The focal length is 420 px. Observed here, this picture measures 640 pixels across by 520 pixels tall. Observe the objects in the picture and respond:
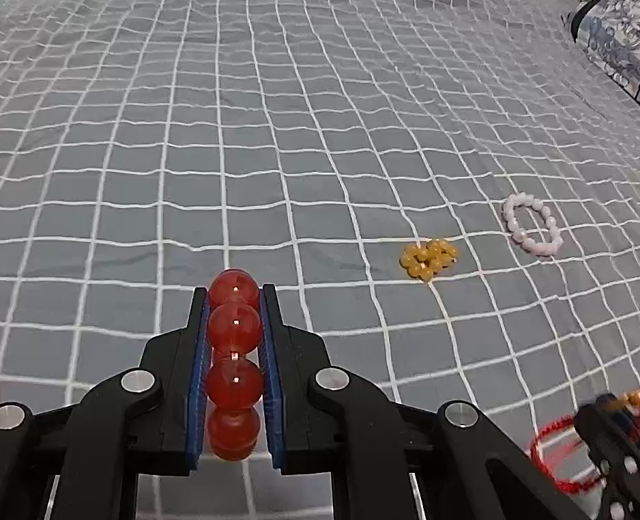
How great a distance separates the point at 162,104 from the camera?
1.251 ft

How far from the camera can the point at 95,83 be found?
390 millimetres

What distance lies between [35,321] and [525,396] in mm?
331

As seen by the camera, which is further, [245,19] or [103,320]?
[245,19]

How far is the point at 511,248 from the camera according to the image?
0.35m

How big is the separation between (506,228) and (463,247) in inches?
2.46

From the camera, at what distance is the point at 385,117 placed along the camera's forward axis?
1.422 feet

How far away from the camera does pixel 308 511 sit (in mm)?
201

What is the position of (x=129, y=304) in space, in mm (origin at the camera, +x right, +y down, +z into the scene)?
(-117, 30, 243)

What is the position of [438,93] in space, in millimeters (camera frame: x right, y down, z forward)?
(166, -213, 515)

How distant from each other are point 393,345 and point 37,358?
222 mm

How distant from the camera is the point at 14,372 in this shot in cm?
19.4

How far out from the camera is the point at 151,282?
257 mm

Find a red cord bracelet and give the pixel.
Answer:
(553,458)

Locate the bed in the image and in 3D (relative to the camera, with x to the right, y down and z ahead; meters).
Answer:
(236, 96), at (-0.085, -0.172, 0.413)

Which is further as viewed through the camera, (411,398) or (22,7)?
(22,7)

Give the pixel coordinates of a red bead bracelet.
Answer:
(234,362)

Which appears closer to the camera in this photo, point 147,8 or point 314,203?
point 314,203

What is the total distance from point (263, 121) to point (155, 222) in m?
0.16

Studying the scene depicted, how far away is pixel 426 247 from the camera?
1.064ft
